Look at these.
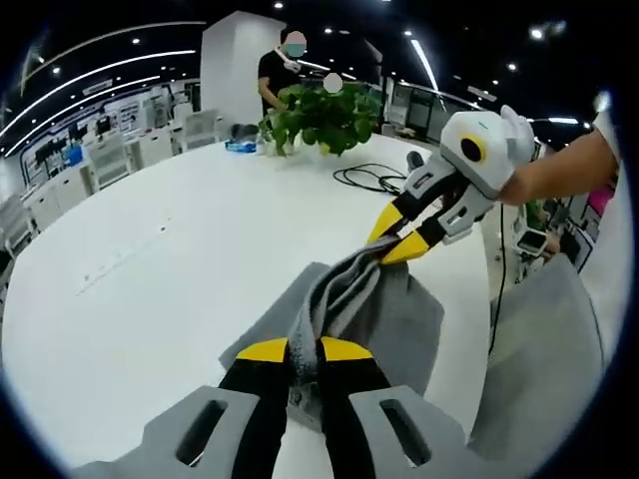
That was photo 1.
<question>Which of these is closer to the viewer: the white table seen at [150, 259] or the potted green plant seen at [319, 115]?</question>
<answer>white table</answer>
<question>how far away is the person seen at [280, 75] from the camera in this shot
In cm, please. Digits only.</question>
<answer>118.3</answer>
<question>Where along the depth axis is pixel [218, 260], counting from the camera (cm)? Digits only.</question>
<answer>30.1</answer>
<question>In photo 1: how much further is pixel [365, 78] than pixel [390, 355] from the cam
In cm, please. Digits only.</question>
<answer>128.1</answer>
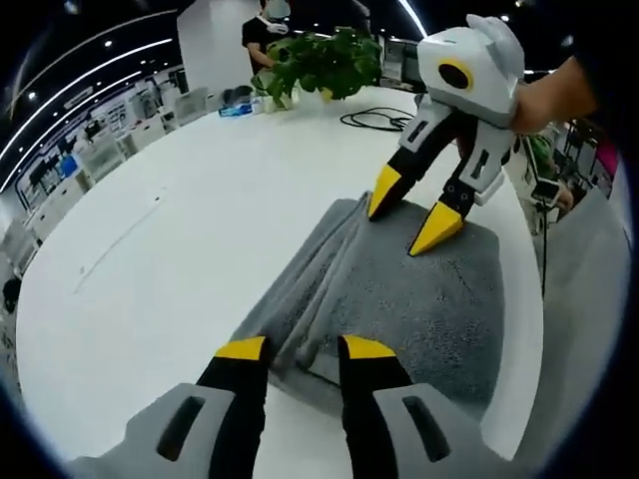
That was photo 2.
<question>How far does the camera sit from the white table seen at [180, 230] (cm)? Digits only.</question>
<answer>23.7</answer>
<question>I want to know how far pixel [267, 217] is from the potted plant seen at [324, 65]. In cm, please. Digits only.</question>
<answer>48.7</answer>
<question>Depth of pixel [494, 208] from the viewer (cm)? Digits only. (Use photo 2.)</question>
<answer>24.9</answer>
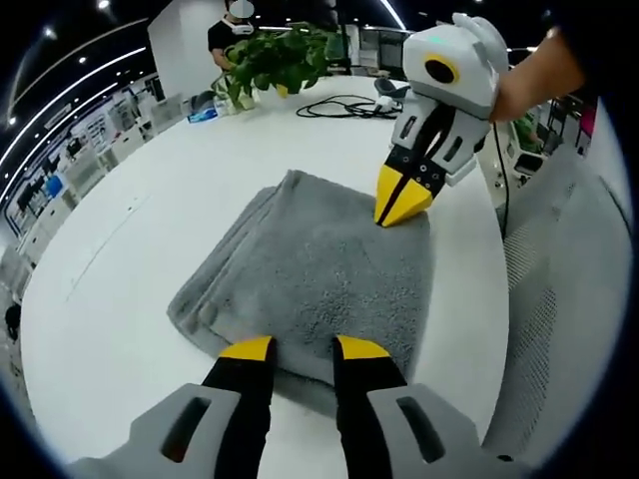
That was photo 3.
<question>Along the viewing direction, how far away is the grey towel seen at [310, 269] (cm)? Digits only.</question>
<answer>15.0</answer>
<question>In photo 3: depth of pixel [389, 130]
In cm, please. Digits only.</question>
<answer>40.3</answer>
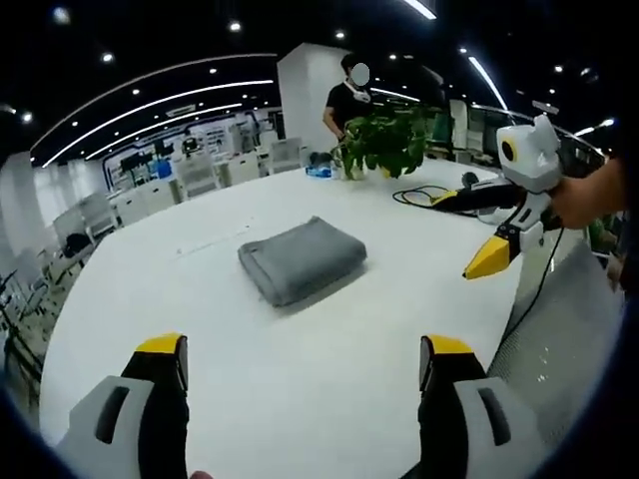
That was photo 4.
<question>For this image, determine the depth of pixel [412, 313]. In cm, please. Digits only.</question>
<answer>26.6</answer>
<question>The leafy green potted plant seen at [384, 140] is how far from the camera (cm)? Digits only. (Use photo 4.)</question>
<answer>64.1</answer>
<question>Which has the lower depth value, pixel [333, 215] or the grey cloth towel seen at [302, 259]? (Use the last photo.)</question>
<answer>grey cloth towel seen at [302, 259]</answer>
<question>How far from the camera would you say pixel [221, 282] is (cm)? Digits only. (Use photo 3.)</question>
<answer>14.8</answer>
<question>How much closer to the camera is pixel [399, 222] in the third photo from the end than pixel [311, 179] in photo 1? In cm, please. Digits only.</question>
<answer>40.3</answer>
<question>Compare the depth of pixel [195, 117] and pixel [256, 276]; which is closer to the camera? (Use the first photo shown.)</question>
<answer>pixel [256, 276]</answer>
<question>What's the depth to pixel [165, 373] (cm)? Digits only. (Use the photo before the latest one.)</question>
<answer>12.5</answer>
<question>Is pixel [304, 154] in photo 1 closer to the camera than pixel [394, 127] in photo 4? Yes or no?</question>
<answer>no</answer>
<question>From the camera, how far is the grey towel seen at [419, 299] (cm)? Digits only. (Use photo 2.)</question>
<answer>13.0</answer>
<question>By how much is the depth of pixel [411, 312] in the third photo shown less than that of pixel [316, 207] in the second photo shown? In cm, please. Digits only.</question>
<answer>12.1</answer>
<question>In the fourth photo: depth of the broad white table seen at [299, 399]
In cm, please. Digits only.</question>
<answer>18.0</answer>
